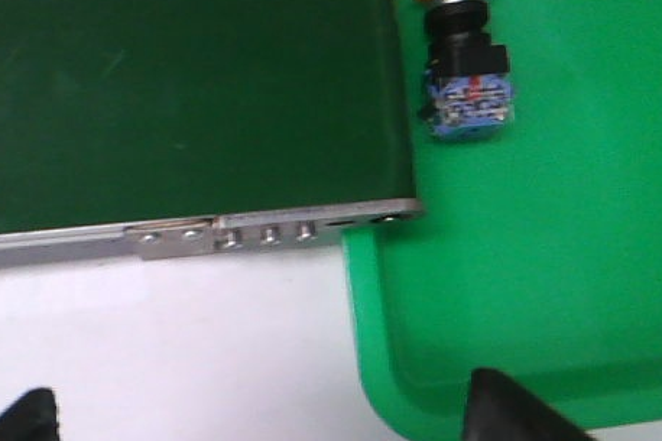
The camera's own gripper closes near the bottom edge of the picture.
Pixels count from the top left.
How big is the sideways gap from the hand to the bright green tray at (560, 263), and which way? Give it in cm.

right by 13.9 centimetres

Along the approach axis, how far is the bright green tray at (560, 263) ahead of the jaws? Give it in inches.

8.5 inches

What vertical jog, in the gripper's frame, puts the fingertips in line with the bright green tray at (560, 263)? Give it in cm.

down by 5.9 centimetres

